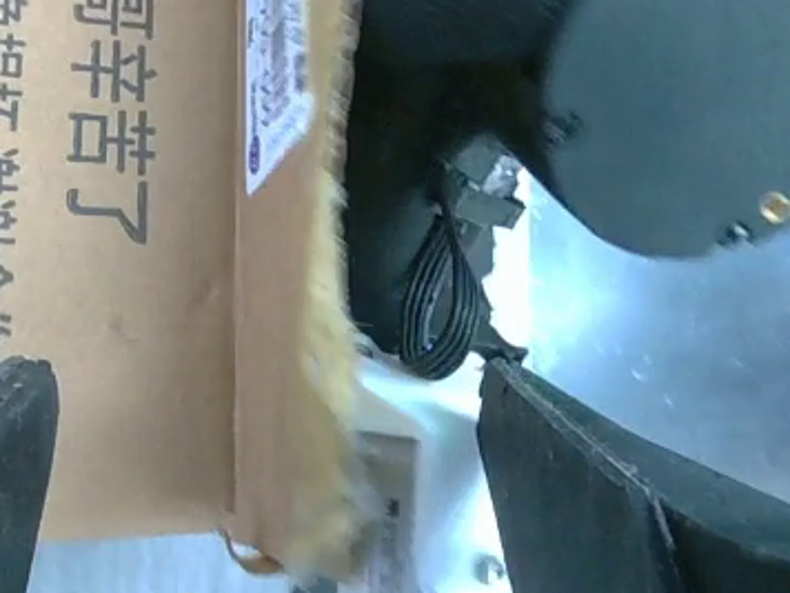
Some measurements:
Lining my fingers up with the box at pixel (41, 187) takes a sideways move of 4.9 cm to the left.
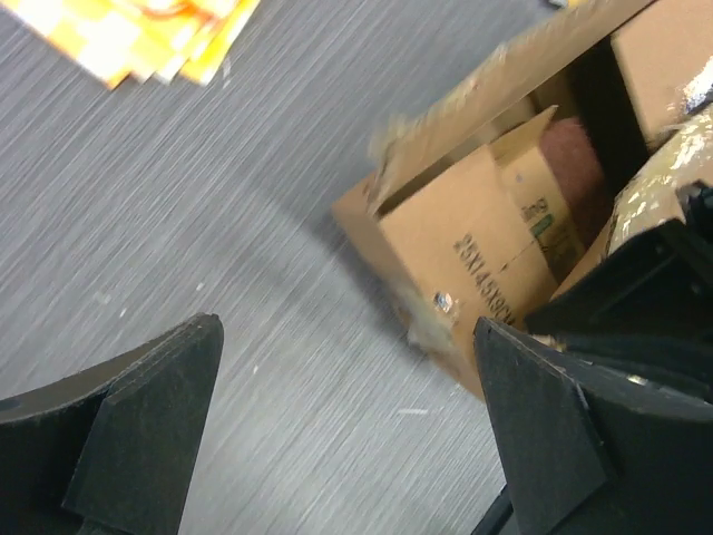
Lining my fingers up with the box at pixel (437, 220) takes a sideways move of 4.7 cm to the right.
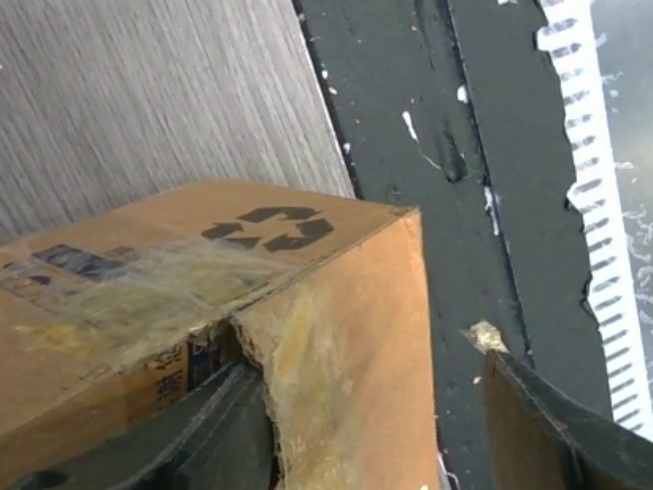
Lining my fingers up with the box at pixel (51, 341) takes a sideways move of 7.0 cm to the left.
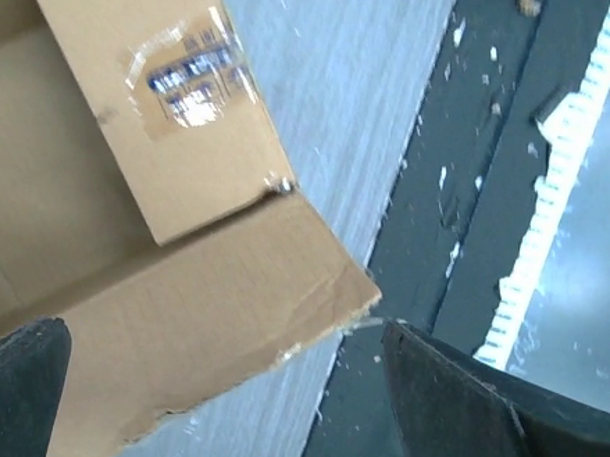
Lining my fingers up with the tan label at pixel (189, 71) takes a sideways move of 1.7 cm to the left.
